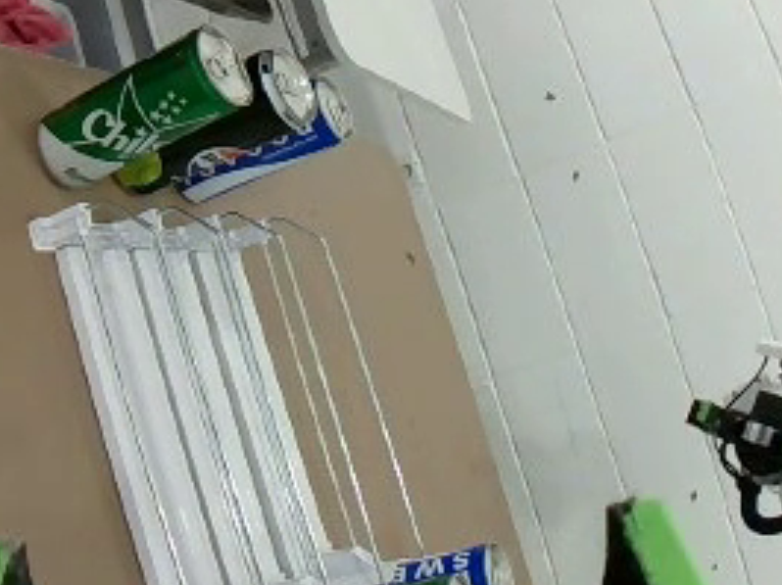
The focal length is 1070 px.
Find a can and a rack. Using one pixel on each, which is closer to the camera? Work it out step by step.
Can: at (195, 80), depth ≈ 58.1 cm
Rack: at (195, 316), depth ≈ 71.5 cm
Comparison: 58.1 < 71.5
Answer: can
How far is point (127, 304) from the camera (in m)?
0.644
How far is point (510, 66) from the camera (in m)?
2.188
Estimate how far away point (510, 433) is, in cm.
213.8
